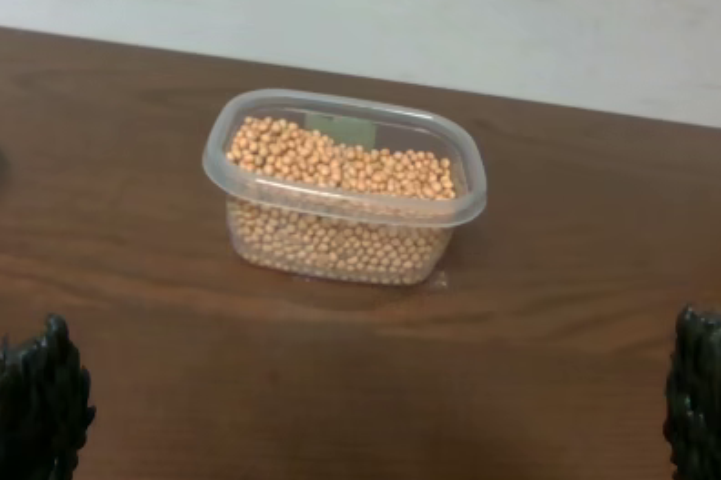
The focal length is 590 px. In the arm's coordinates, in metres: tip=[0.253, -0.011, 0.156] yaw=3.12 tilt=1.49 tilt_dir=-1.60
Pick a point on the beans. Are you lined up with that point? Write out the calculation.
Beans: pixel (335, 170)
Going straight down, the gripper lands: below the picture
Offset right in the picture ≈ -0.006 m
Offset up in the picture ≈ 0.240 m
Picture right, in the arm's axes = (cos(yaw), sin(yaw)) = (cos(3.12), sin(3.12)) = (-1.000, 0.022)
Picture up, in the arm's axes = (-sin(yaw), cos(yaw)) = (-0.022, -1.000)
Move = offset right × picture right + offset up × picture up = -0.006 × (-1.000, 0.022) + 0.240 × (-0.022, -1.000) = (0.001, -0.240) m
Target = tip + move = (0.253, -0.011) + (0.001, -0.240) = (0.254, -0.251) m
Distance to move = √(0.001² + (-0.240)²) = 0.240 m
Lined up (within 0.02 m)? 0.240 ≥ 0.02, so no
